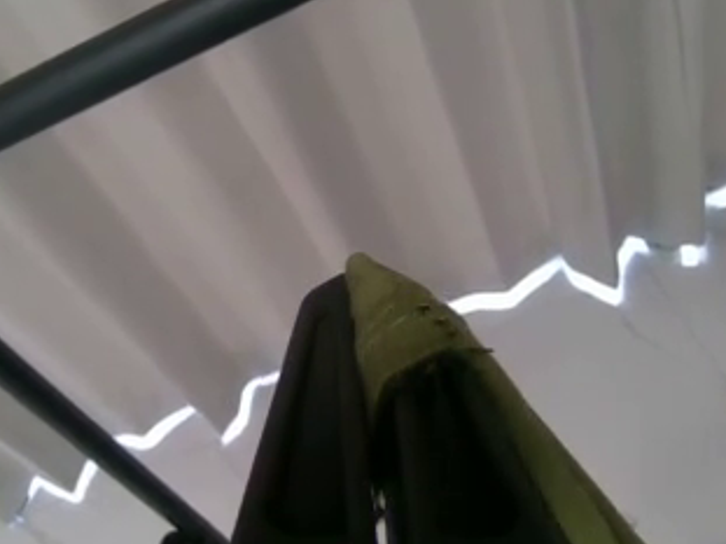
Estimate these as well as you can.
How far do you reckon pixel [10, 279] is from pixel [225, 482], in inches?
23.0 in
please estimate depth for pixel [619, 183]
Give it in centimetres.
136.0 cm
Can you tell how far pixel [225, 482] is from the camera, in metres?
1.492 m
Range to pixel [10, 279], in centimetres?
123.4 cm
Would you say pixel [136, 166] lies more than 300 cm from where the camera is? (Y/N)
N
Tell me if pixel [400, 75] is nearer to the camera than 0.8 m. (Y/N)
N
